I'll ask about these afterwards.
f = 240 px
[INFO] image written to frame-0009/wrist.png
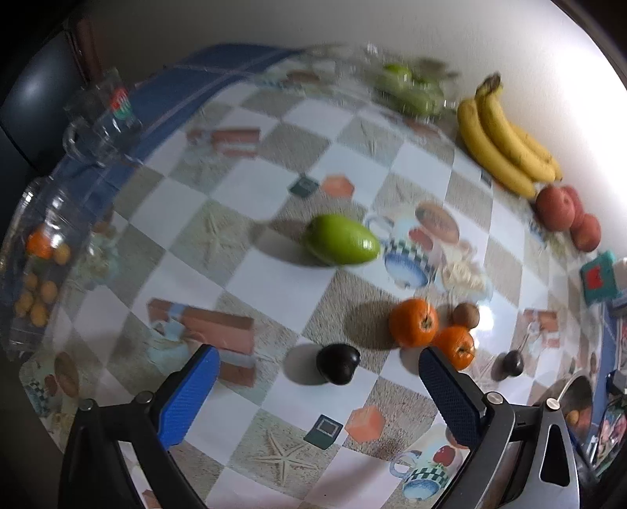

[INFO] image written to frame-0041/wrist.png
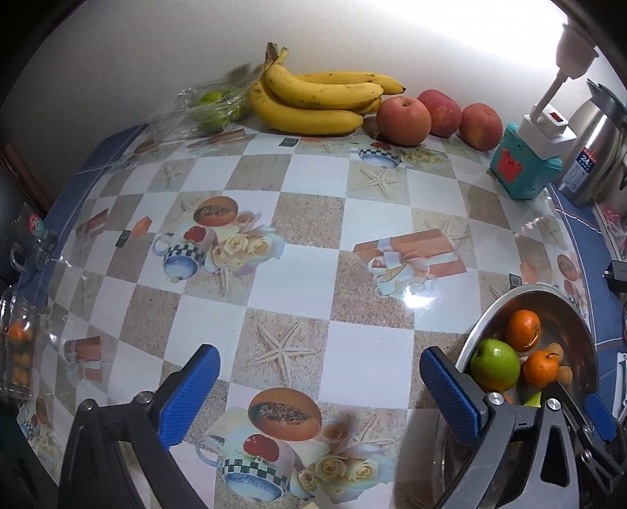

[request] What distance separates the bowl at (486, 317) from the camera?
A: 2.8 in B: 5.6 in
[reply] B
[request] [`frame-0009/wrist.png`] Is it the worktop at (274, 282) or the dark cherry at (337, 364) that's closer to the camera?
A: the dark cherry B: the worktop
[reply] A
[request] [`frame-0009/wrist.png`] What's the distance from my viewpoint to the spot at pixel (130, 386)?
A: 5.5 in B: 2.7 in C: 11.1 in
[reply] A
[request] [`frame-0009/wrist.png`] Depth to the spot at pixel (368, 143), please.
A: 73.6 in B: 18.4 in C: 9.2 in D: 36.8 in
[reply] C
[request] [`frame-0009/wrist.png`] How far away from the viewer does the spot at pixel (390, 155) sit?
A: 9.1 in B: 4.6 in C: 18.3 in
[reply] A
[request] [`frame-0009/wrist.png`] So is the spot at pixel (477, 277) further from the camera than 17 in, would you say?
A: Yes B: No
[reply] B
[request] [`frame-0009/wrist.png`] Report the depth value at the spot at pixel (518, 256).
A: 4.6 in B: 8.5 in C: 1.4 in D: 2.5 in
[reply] B
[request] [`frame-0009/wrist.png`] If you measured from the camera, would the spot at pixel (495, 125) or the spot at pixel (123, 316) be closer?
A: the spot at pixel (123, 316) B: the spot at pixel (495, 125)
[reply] A
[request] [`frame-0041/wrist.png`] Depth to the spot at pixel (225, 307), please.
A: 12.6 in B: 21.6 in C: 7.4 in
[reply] C
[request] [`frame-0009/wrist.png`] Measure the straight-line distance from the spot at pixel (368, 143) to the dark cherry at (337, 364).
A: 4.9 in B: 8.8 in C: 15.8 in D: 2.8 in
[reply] B
